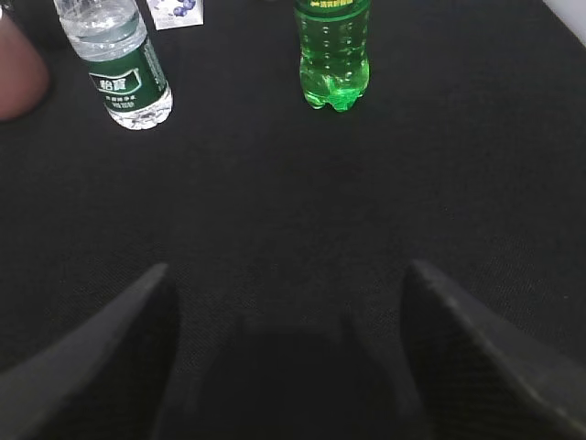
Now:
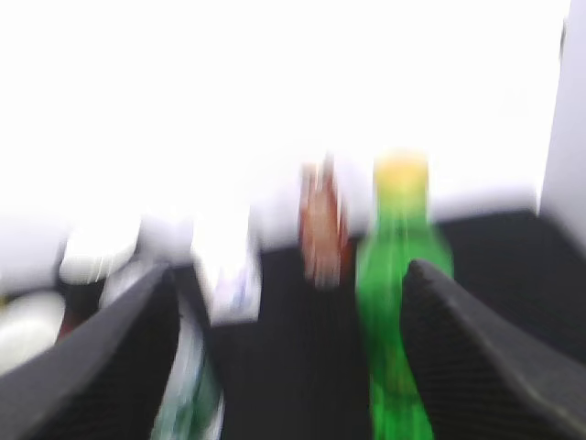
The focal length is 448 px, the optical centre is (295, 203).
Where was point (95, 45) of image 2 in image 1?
out of view
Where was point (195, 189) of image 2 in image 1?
out of view
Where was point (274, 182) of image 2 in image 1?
out of view
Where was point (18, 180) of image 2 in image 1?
out of view
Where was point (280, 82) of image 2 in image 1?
out of view
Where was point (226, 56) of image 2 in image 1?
out of view
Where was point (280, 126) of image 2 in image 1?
out of view
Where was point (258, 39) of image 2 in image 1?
out of view
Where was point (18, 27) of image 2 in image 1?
out of view
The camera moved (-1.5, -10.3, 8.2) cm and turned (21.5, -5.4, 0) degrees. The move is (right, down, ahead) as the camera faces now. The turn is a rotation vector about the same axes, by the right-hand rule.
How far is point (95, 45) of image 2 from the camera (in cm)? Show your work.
Same point in image 1: out of view, so can't triangulate
Depth by eye: about 41.7 cm
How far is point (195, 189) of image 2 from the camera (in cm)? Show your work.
Same point in image 1: out of view, so can't triangulate
Depth by eye: about 50.5 cm
